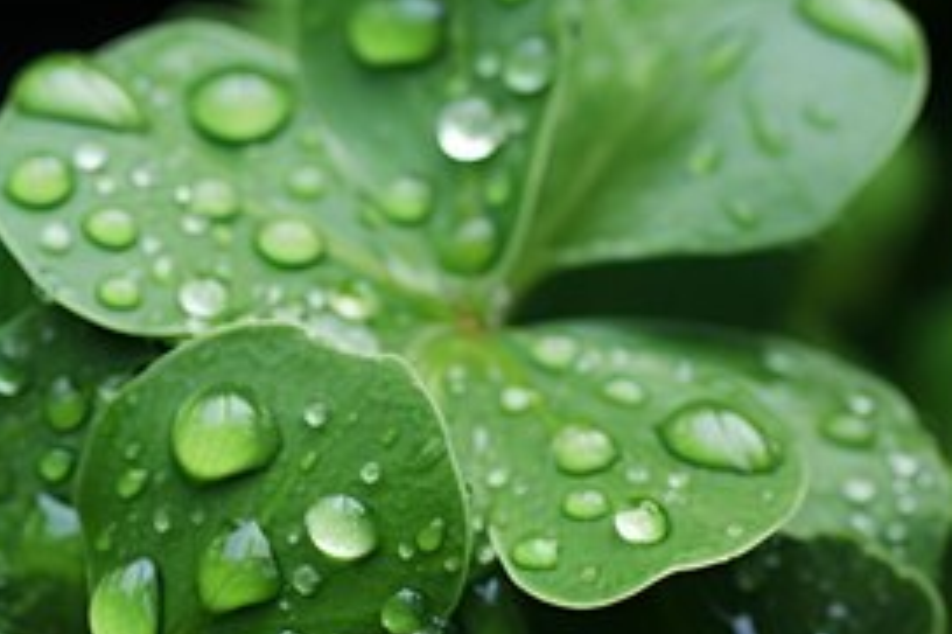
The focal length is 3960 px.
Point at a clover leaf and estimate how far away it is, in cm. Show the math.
Location: (502, 201)
Edges: (19, 89), (943, 474)
Size in the image = √((943 - 19)² + (474 - 89)²) = 1001 px
True size ≈ 3.6 cm
Depth = focal length · true size / size in the image = 3960 · 3.6 / 1001 = 14.2 cm
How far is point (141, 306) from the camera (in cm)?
13.1
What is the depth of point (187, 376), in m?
0.13
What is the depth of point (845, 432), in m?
0.14
